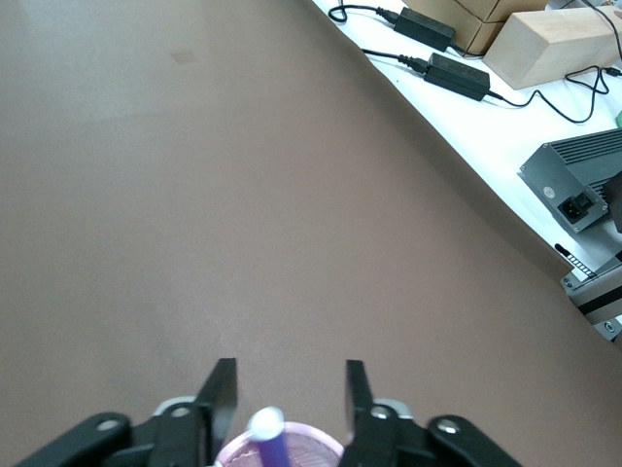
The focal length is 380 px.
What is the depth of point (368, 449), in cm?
9.2
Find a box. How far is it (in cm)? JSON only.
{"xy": [554, 40], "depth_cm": 58.9}
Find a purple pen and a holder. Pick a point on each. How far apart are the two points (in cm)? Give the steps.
Purple pen: at (270, 440), depth ≈ 14.3 cm
Holder: at (325, 451), depth ≈ 22.1 cm
Gap across the image ≈ 5.4 cm
Depth gap = 22.1 - 14.3 = 7.8 cm
Total distance = √(gap across the image² + depth gap²) = √(5.4² + 7.8²) = 9.5 cm
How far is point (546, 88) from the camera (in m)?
0.667
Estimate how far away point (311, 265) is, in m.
0.350
